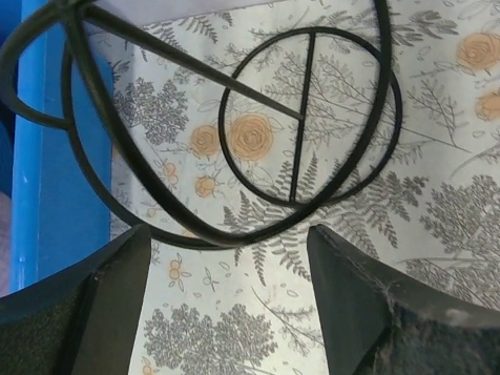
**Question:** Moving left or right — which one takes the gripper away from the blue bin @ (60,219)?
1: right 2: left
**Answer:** 1: right

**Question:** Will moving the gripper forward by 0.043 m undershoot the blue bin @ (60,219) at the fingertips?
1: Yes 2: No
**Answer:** 1: Yes

